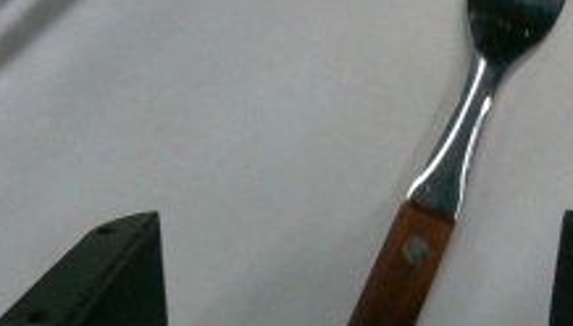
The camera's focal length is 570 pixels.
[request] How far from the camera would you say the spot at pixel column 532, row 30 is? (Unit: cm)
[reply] 14.2 centimeters.
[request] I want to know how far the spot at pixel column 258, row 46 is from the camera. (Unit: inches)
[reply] 5.9 inches.
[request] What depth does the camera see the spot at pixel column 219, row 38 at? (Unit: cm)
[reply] 15.1 centimeters.
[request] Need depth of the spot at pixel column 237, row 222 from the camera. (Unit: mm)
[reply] 141 millimeters.
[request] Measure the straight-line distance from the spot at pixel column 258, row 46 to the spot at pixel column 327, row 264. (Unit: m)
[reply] 0.058 meters.
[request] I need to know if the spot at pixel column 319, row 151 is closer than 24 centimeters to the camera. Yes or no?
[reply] Yes.
